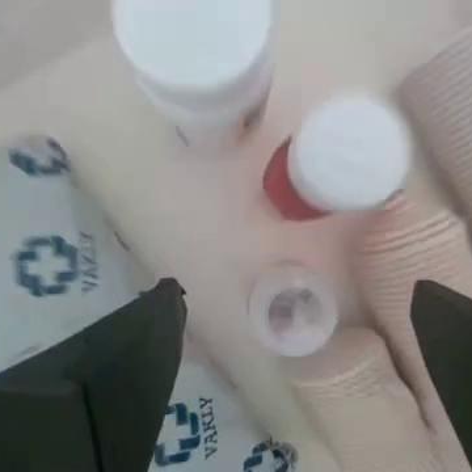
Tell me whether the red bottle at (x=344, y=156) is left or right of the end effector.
Looks like right.
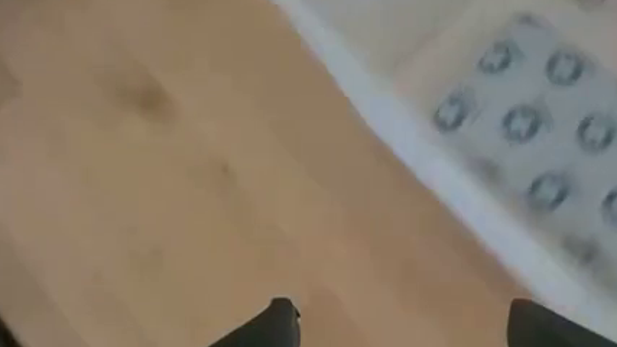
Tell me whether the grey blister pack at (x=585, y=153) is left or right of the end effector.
Looks like right.
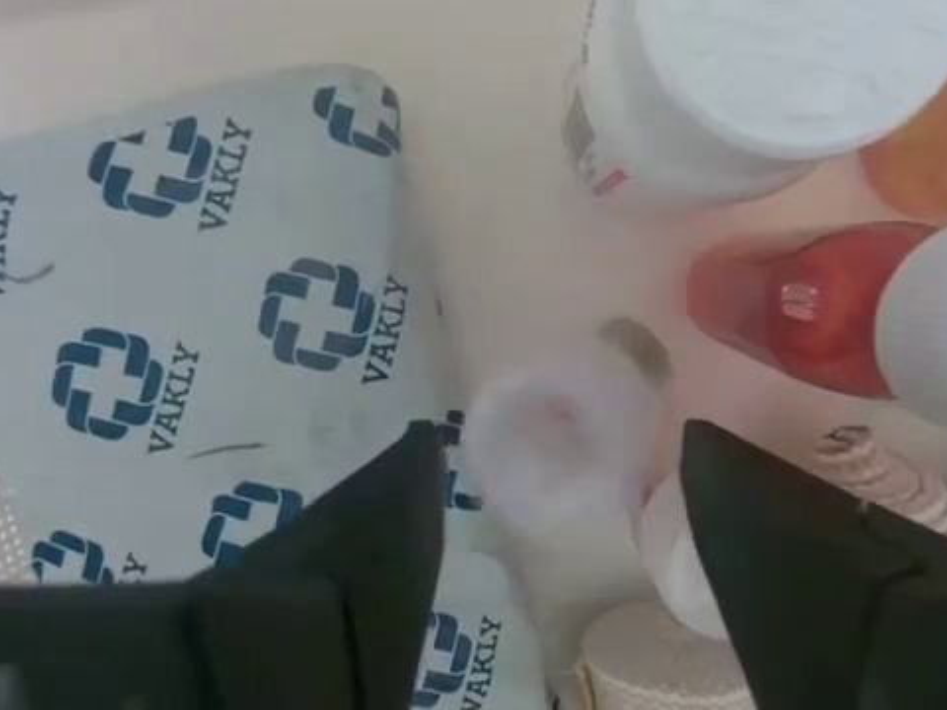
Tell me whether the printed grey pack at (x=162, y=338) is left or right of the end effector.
Looks like left.
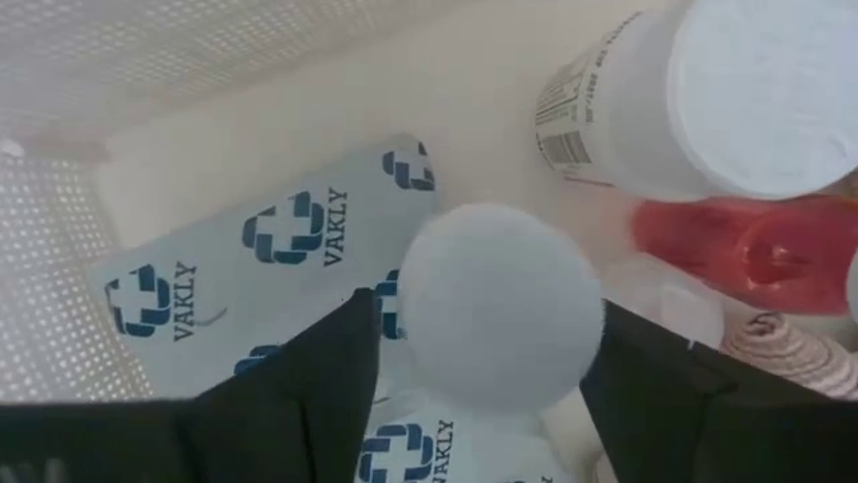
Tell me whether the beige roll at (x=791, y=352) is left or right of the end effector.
Looks like right.
